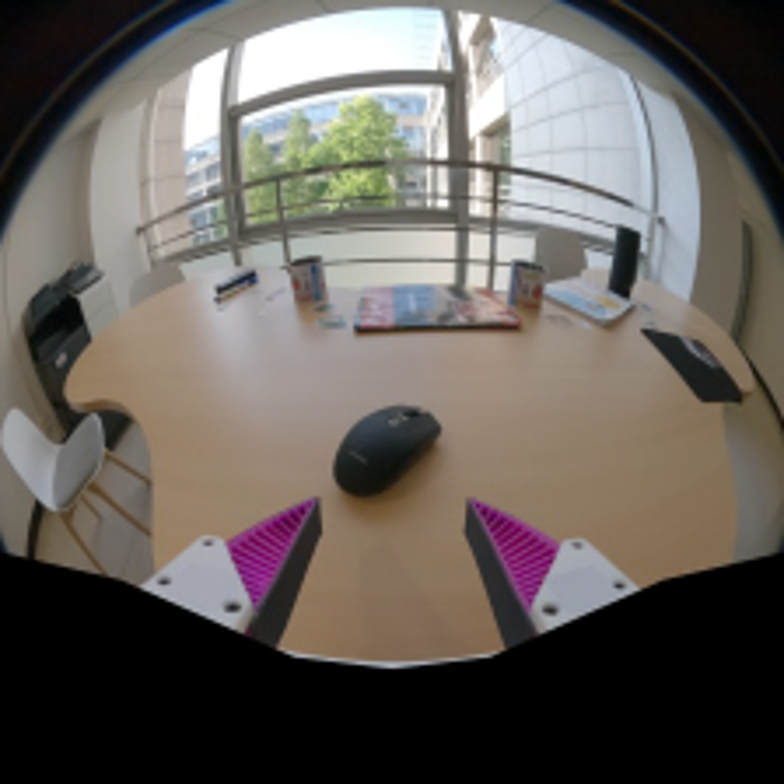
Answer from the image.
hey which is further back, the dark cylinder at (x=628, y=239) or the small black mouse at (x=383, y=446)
dark cylinder
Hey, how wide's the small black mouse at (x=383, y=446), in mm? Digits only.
57
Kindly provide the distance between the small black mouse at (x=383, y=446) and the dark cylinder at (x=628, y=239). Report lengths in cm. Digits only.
85.3
